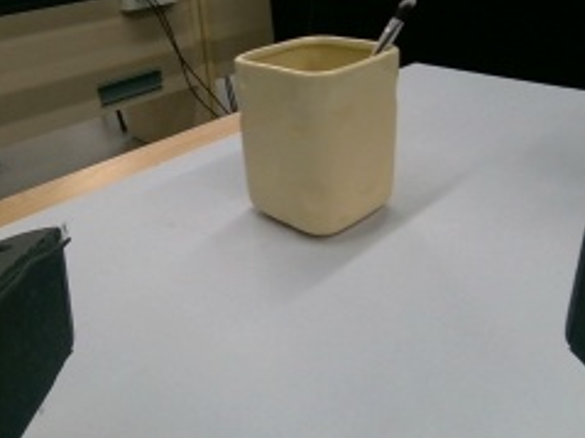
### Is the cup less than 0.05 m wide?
no

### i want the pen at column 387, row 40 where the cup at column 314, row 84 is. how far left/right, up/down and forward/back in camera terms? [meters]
0.049 to the left, 0.037 down and 0.038 back

